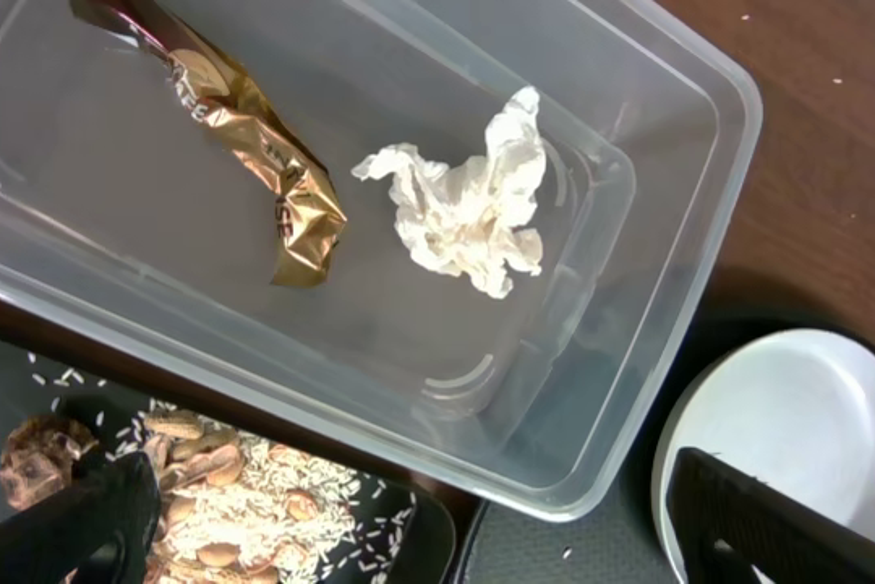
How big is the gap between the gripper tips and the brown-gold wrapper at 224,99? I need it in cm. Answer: 19.5
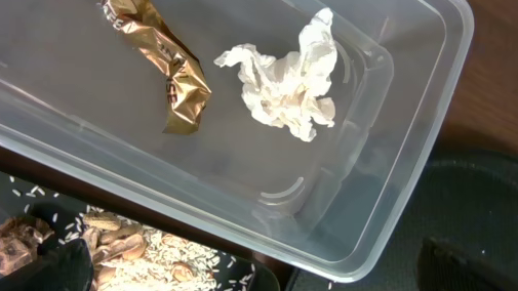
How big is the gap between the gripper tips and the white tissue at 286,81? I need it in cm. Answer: 16.5
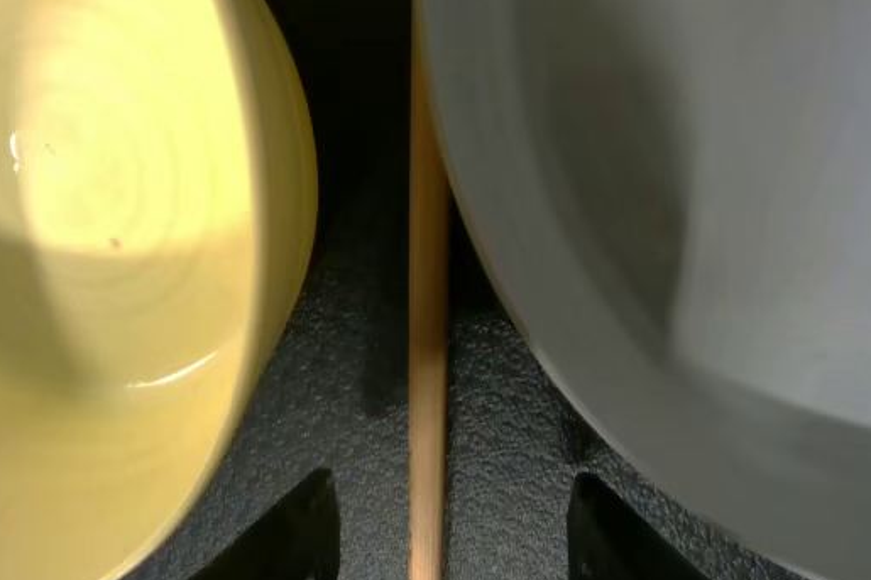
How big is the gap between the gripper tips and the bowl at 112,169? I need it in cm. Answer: 8.6
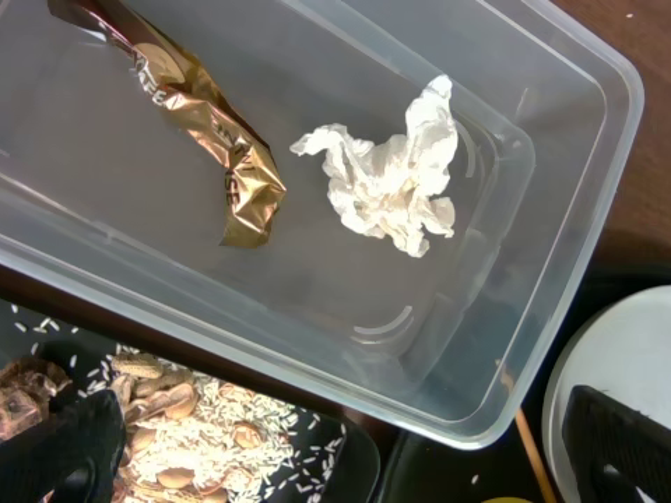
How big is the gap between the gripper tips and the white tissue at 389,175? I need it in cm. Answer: 16.5
